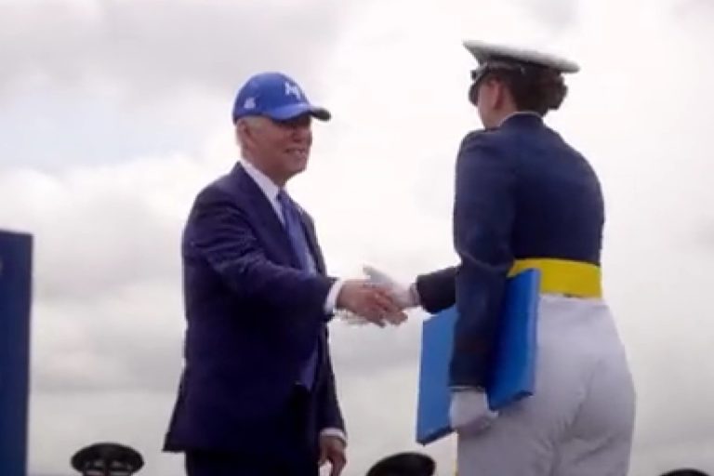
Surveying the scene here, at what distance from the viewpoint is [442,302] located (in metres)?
5.98

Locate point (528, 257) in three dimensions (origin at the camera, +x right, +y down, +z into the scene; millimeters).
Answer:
(505, 59, 5543)

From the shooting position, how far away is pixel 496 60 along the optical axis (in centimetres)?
573

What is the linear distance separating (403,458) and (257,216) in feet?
12.9

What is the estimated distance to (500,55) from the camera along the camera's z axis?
5707 millimetres

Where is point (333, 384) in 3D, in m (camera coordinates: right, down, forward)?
(-0.08, 0.49, 6.27)

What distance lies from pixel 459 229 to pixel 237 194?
89cm

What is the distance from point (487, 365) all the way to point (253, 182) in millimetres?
1146

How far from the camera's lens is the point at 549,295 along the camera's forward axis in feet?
18.1

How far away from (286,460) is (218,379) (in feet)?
1.10

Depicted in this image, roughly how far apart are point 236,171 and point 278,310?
54 cm

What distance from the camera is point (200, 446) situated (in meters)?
5.81

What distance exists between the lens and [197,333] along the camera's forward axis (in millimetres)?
5930

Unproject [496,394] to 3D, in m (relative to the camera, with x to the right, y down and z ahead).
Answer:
(0.40, 0.45, 5.36)

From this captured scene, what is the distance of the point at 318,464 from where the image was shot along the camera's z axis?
609cm

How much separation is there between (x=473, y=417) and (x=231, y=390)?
2.87ft

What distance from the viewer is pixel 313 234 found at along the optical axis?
6414mm

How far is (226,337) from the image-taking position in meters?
5.87
